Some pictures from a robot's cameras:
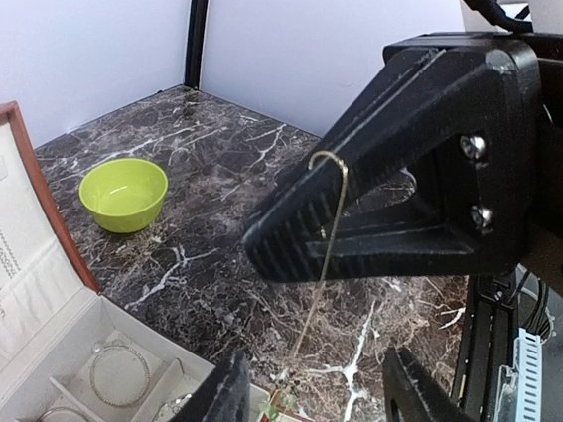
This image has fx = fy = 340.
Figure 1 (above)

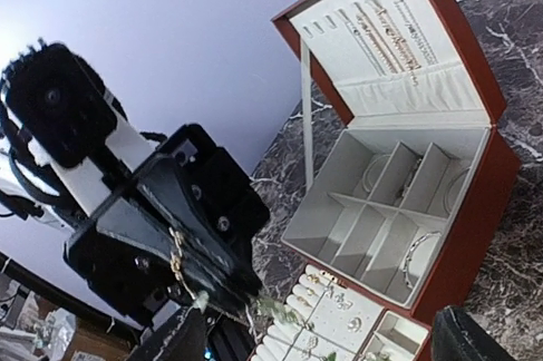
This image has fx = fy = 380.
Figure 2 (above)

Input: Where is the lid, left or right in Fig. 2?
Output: Right.
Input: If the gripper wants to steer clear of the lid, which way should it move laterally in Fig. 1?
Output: Right.
